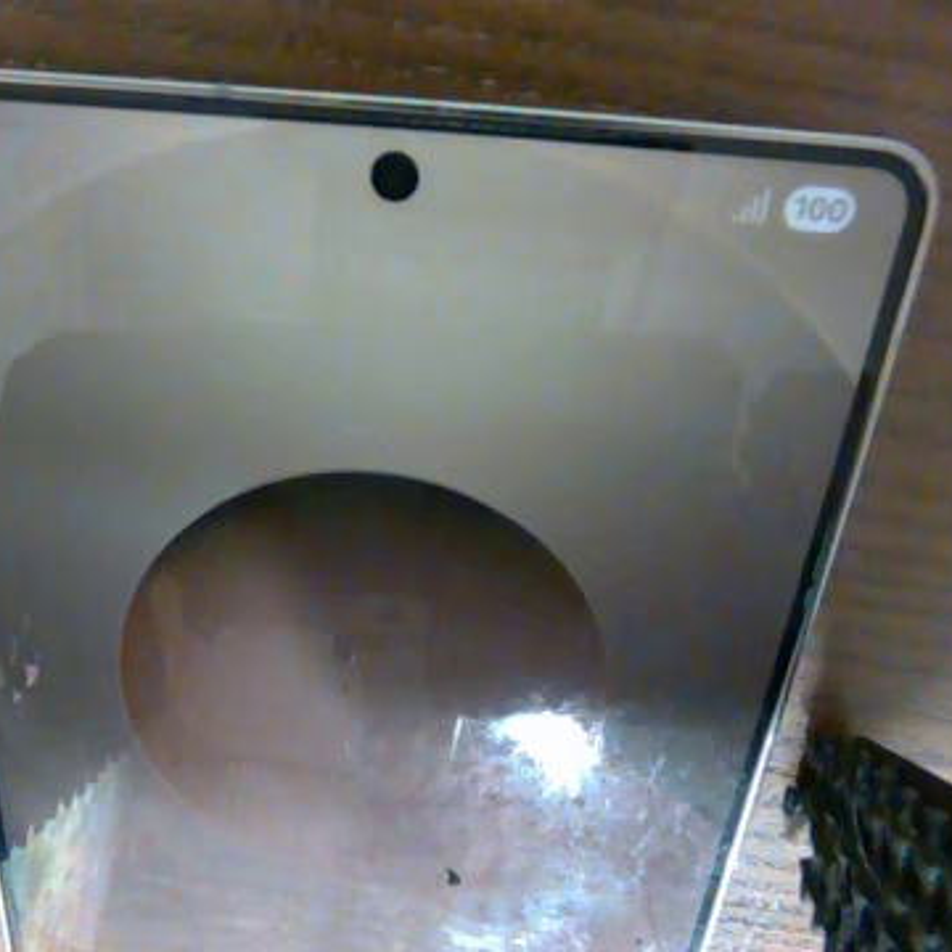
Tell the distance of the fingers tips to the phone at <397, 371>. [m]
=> 0.049
